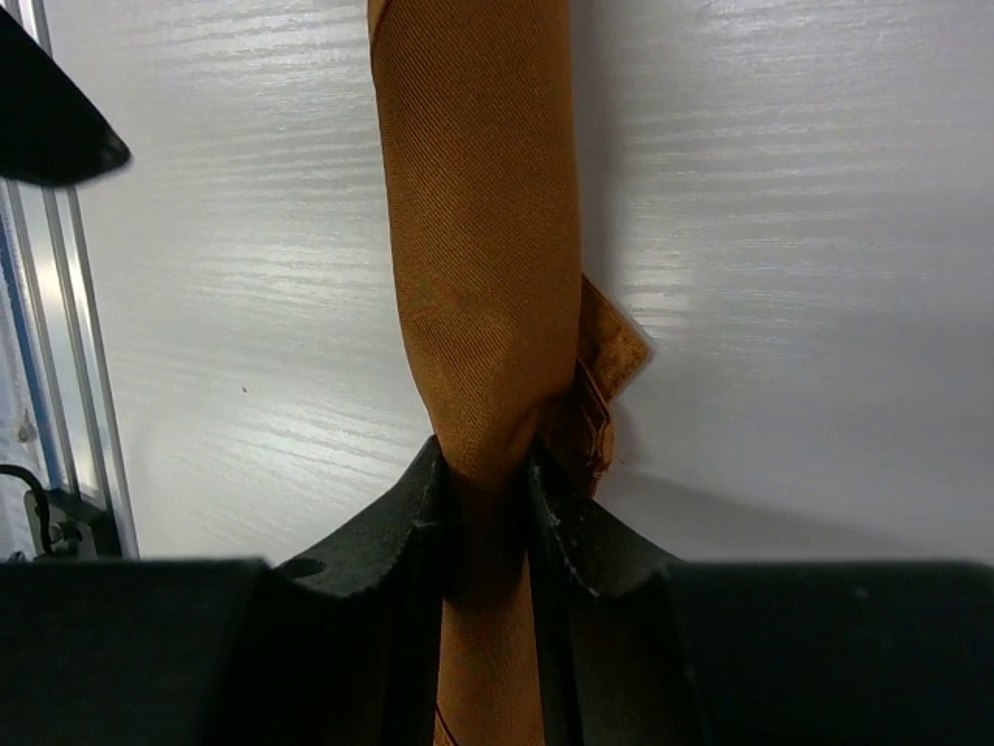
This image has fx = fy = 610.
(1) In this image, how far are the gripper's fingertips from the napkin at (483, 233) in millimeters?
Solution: 59
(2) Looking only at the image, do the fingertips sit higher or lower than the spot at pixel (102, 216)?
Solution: lower
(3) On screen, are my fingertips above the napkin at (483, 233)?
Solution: no
